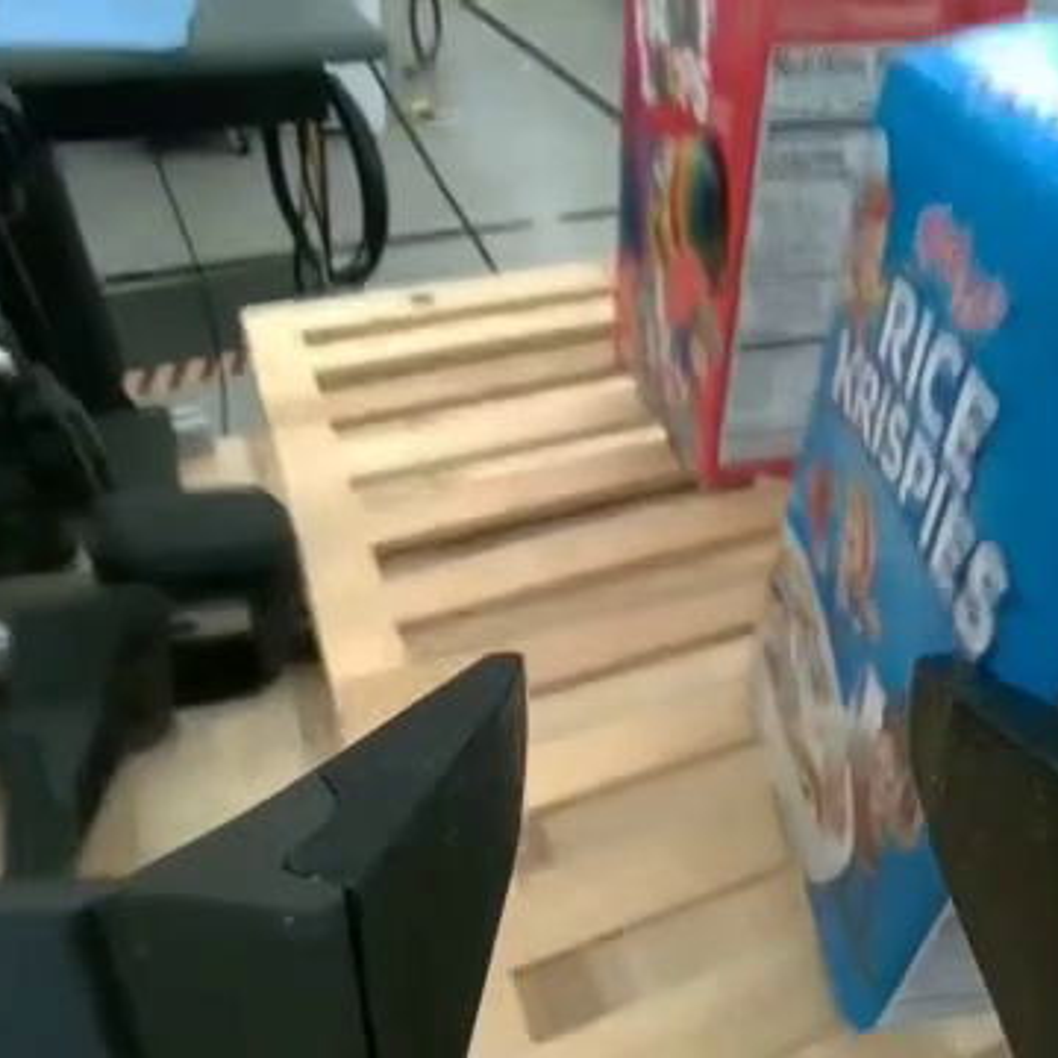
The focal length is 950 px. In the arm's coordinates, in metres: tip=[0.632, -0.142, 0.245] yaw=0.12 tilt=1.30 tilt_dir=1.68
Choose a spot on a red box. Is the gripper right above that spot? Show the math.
Red box: at (730, 204)
Spot straight below the gripper: (687, 996)
Offset right in the picture ≈ 0.010 m
Offset up in the picture ≈ 0.122 m
Picture right, in the arm's axes = (cos(yaw), sin(yaw)) = (cos(0.12), sin(0.12)) = (0.993, 0.120)
Picture up, in the arm's axes = (-sin(yaw), cos(yaw)) = (-0.120, 0.993)
Move = offset right × picture right + offset up × picture up = 0.010 × (0.993, 0.120) + 0.122 × (-0.120, 0.993) = (-0.005, 0.122) m
New position = tip + move = (0.632, -0.142) + (-0.005, 0.122) = (0.627, -0.020) m
Distance to move = √((-0.005)² + 0.122²) = 0.122 m
Lined up (within 0.02 m)? 0.122 ≥ 0.02, so no
